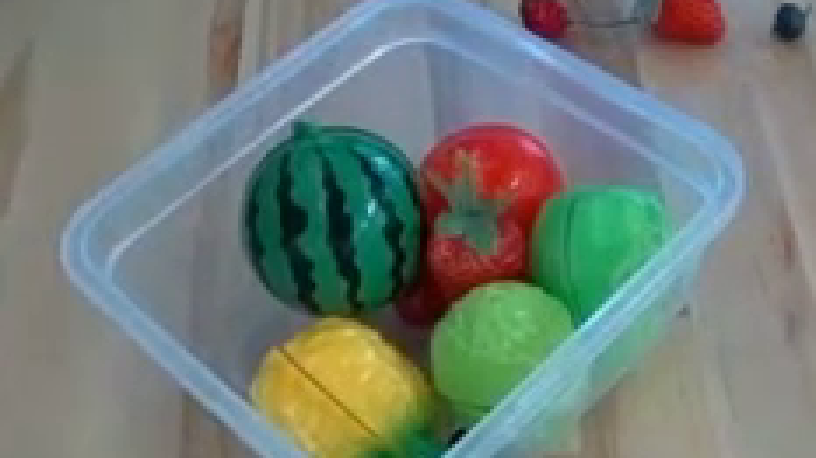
[request] Moving rightward in the image from the strawberry located at [677, 5], is the gripper heading away from or toward the red tomato located at [492, 162]?
[reply] Away from.
[request] Viewing this image upside down (turned, not mirrored), which side of the strawberry located at [677, 5] is the striped watermelon located at [334, 204] on, left or right?
[reply] Right.
[request] From the camera's spot, on which side of the red tomato located at [492, 162] should I tell someone to look for the striped watermelon located at [334, 204], right or left?
[reply] Left.
